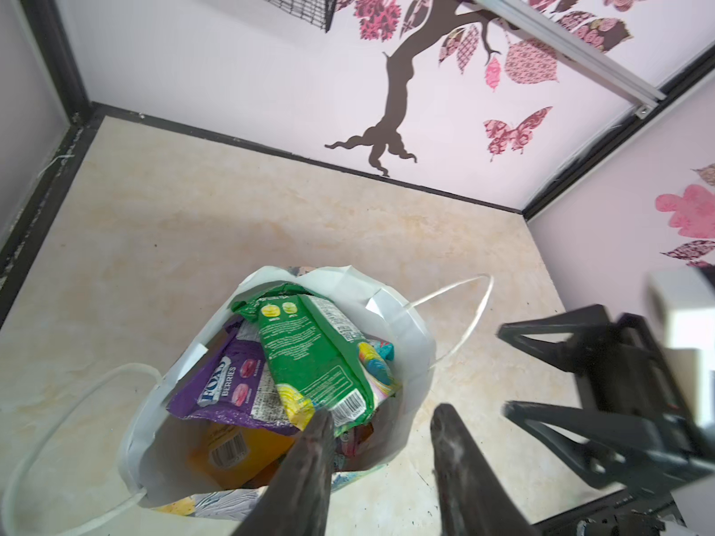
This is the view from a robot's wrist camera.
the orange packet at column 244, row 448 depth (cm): 30.6
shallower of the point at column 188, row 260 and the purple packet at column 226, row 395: purple packet at column 226, row 395
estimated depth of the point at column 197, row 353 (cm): 24.3
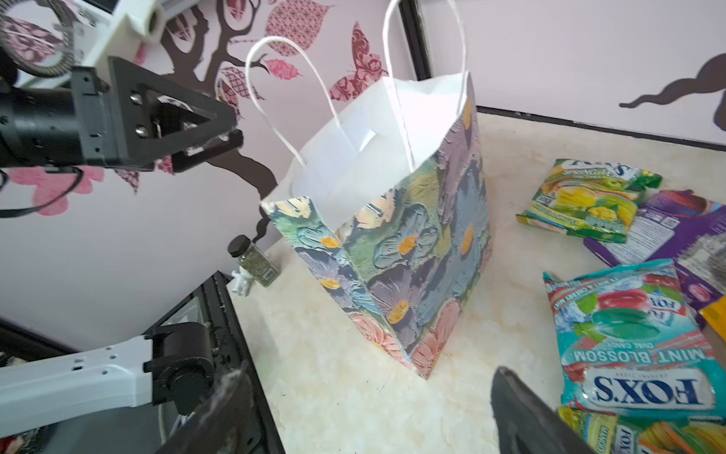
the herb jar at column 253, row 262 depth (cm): 56.4
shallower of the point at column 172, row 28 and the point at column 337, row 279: point at column 337, row 279
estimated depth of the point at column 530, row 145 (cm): 55.8
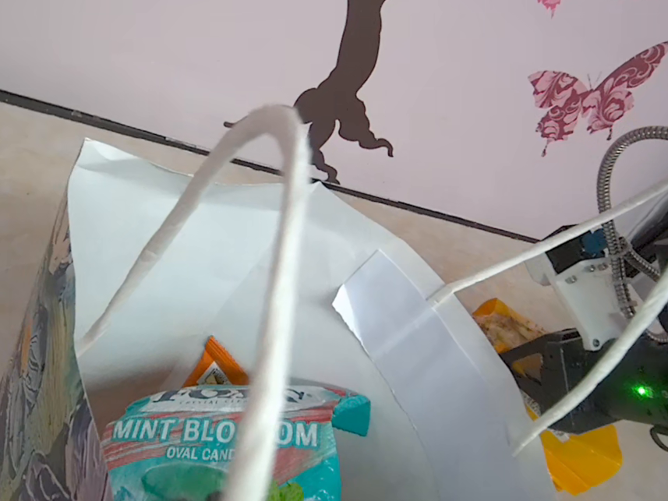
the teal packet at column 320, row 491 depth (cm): 21.9
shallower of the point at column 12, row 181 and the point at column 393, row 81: point at column 12, row 181
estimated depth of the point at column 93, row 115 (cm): 62.1
